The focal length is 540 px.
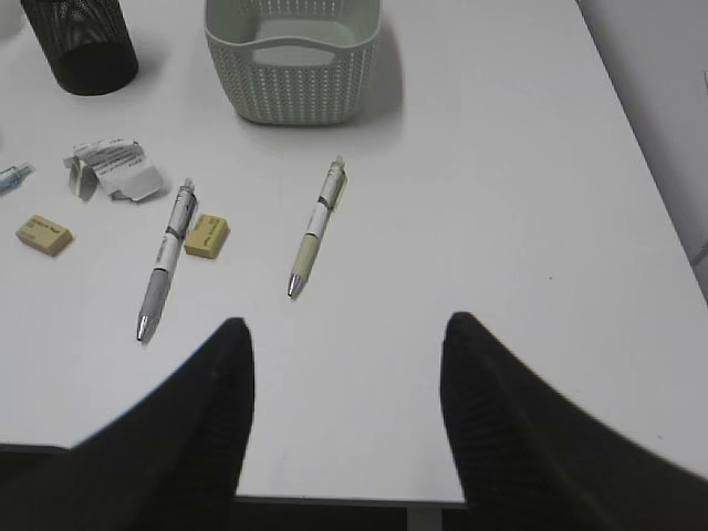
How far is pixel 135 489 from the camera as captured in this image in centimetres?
6.3

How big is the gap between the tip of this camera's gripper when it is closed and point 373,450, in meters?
0.23

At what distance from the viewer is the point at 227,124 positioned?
497mm

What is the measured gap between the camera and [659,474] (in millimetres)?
65

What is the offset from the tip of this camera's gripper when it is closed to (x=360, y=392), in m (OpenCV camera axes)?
(0.003, 0.069, 0.227)

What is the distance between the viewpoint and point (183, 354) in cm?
36.0

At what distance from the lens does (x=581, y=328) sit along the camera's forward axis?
0.38m

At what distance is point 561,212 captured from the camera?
44.7 centimetres

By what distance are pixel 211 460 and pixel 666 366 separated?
1.201ft

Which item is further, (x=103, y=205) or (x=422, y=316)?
(x=103, y=205)

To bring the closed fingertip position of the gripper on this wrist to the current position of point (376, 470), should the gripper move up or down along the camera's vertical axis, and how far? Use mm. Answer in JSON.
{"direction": "down", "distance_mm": 107}

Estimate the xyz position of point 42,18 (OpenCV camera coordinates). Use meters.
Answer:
(-0.266, -0.192, 0.463)

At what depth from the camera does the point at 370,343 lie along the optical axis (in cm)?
36.9

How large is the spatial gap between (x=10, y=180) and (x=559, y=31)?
560 mm

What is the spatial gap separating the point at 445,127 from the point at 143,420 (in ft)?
1.51

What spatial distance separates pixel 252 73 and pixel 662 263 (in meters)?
0.35

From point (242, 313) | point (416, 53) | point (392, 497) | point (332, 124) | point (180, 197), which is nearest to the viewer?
point (392, 497)

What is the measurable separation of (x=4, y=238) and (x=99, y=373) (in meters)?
0.14

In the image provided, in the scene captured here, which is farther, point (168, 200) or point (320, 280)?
point (168, 200)

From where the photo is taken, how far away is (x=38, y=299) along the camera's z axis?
0.38 metres

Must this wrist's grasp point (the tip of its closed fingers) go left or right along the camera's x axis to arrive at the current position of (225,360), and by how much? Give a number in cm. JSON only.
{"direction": "left", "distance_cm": 2.2}

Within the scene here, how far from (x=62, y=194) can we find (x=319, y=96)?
223 millimetres

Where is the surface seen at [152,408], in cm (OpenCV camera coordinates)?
(-3.1, 2.5, 8.3)

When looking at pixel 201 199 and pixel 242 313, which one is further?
pixel 201 199

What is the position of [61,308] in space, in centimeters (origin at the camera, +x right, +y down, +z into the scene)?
(-20.4, 4.3, 37.8)

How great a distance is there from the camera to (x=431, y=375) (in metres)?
0.36

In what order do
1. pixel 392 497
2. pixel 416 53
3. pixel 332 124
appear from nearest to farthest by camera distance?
pixel 392 497 → pixel 332 124 → pixel 416 53
